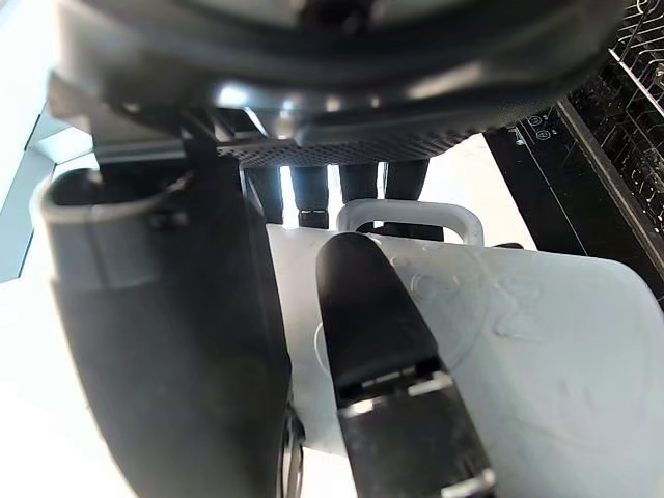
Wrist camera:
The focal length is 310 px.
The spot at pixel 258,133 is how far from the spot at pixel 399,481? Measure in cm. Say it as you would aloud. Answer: seven centimetres
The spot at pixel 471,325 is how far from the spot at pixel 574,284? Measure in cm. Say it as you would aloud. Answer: three centimetres
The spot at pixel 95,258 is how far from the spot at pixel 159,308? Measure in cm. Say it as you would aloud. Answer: one centimetre
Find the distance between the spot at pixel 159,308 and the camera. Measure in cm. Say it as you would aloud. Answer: five centimetres
